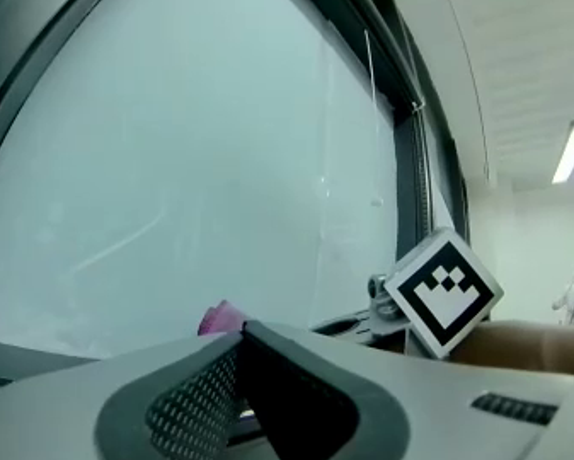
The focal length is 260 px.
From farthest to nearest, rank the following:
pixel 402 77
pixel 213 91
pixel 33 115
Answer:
pixel 402 77 → pixel 213 91 → pixel 33 115

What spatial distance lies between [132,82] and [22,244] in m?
0.17

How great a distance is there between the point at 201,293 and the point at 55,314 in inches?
5.18

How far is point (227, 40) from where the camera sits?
28.3 centimetres

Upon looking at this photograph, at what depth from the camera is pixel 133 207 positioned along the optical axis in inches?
7.57

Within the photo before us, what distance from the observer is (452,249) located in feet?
0.56

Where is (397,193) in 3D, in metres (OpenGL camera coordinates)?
(0.330, 0.104, -0.744)

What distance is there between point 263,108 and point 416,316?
0.30 meters

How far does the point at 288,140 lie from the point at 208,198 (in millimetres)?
173

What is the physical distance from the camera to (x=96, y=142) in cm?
16.6

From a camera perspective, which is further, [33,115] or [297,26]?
[297,26]

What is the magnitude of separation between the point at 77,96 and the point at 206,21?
0.678 ft

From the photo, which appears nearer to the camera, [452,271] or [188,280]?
[452,271]

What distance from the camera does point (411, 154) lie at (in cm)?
74.8

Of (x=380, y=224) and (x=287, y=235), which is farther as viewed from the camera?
(x=380, y=224)

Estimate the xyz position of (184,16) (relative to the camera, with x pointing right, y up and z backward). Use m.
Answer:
(-0.115, 0.258, -0.232)

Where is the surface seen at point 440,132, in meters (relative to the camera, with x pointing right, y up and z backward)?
(1.285, 0.773, -1.923)

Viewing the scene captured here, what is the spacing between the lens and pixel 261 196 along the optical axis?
0.31 metres

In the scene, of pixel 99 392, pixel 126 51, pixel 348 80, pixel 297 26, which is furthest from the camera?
pixel 348 80

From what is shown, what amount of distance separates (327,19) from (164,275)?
2.206 ft

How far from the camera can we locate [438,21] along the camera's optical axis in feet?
3.73

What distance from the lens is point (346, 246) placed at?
479mm

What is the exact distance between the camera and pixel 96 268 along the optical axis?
166 millimetres
